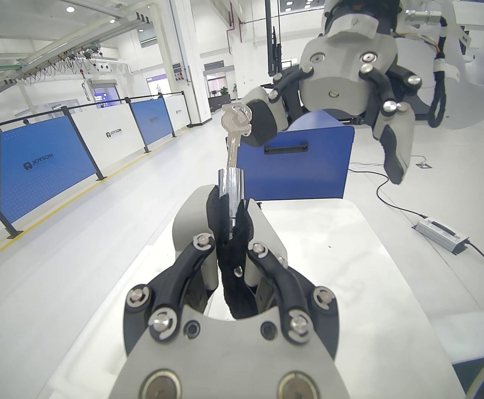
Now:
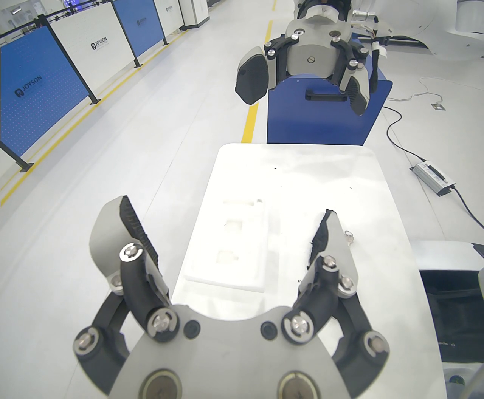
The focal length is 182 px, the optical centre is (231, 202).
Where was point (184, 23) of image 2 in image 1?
[191, 122]
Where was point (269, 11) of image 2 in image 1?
hidden
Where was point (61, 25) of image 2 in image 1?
[81, 116]
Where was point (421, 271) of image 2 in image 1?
[460, 363]
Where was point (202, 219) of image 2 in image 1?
[117, 295]
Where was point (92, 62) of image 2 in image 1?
[105, 147]
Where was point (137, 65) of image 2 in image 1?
[147, 151]
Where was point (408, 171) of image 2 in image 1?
[412, 231]
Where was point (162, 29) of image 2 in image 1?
[171, 125]
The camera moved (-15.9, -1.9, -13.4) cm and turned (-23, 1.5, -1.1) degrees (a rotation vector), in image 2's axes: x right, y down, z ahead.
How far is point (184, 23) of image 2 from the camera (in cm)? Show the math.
Same point in image 1: (191, 122)
Lens distortion: too large to triangulate
Estimated depth ≈ 480.1 cm
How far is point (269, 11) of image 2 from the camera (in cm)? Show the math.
Same point in image 1: hidden, so can't triangulate
Estimated depth ≈ 488.7 cm
